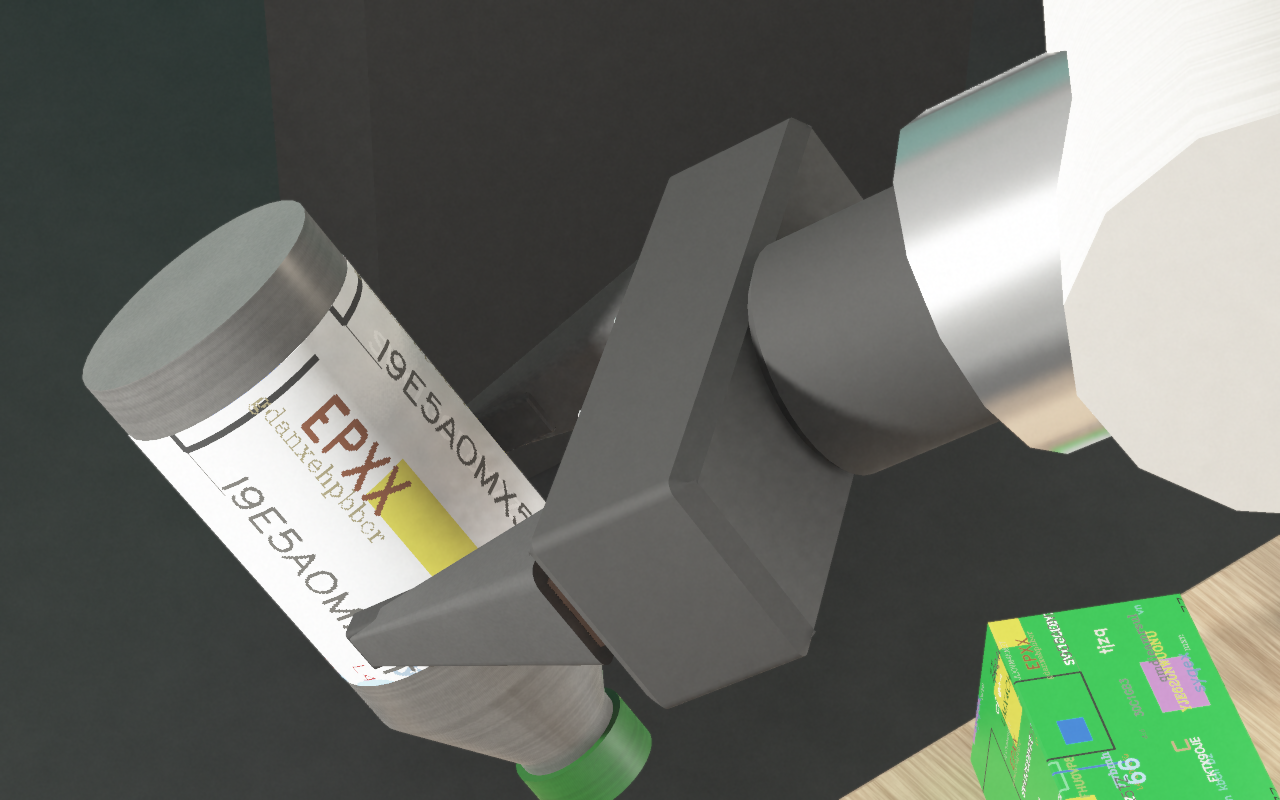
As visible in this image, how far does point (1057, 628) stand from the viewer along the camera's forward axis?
1036mm

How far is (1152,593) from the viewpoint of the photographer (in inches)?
95.97

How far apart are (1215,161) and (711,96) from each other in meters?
1.885

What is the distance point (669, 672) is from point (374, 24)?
1562mm

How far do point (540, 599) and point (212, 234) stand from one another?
0.133 meters

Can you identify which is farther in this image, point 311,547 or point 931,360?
point 311,547

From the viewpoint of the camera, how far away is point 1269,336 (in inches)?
21.71

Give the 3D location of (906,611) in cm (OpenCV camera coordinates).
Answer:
(20.9, 16.6, 241.9)

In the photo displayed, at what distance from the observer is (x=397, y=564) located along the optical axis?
2.188 feet

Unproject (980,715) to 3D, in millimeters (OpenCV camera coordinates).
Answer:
(118, 109, 1063)

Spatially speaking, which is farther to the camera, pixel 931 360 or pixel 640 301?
pixel 640 301

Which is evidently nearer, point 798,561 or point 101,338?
point 798,561

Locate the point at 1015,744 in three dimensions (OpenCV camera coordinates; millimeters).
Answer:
(125, 115, 1025)

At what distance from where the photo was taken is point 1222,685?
1.017 metres

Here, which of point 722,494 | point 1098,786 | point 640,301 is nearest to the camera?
point 722,494

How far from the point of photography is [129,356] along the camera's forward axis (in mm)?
662

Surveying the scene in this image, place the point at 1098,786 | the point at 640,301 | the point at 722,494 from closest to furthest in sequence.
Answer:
the point at 722,494 < the point at 640,301 < the point at 1098,786

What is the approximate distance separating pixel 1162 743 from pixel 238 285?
44.9 centimetres

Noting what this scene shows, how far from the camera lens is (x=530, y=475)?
252.0cm

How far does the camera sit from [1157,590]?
2.440 metres

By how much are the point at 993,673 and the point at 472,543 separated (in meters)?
0.403

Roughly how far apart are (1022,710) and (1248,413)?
0.459m

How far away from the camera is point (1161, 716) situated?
100.7cm
